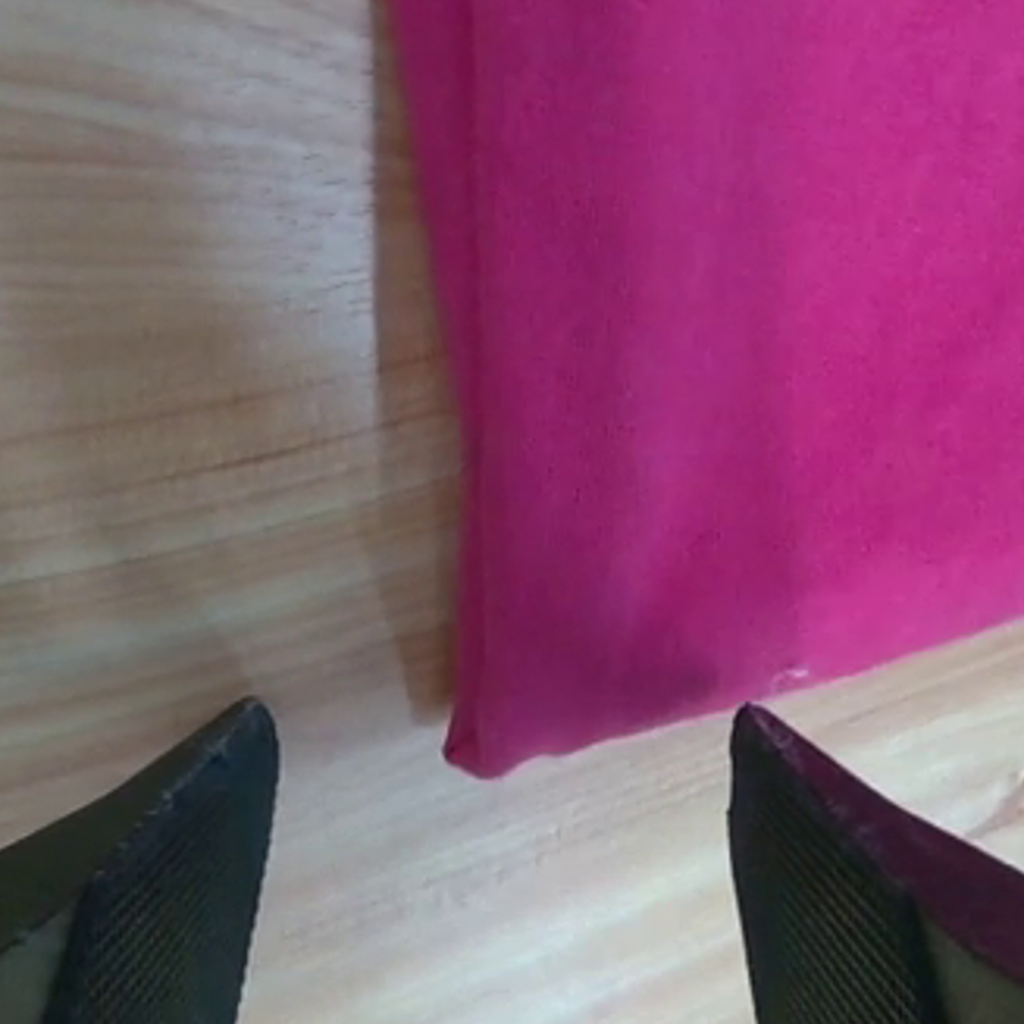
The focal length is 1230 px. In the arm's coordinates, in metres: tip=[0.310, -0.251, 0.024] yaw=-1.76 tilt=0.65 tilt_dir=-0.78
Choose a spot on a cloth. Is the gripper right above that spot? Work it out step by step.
Cloth: pixel (962, 217)
Spot straight below the gripper: (477, 730)
Error right in the image ≈ 0.069 m
Error up in the image ≈ 0.062 m
Image right, in the arm's axes = (cos(yaw), sin(yaw)) = (cos(-1.76), sin(-1.76)) = (-0.188, -0.982)
Image up, in the arm's axes = (-sin(yaw), cos(yaw)) = (0.982, -0.188)
Move = error right · image right + error up · image up = 0.069 · (-0.188, -0.982) + 0.062 · (0.982, -0.188) = (0.048, -0.079) m
Goal = tip + move = (0.310, -0.251) + (0.048, -0.079) = (0.358, -0.330) m
Distance to move = √(0.048² + (-0.079)²) = 0.092 m
Lined up (within 0.02 m)? 0.092 ≥ 0.02, so no
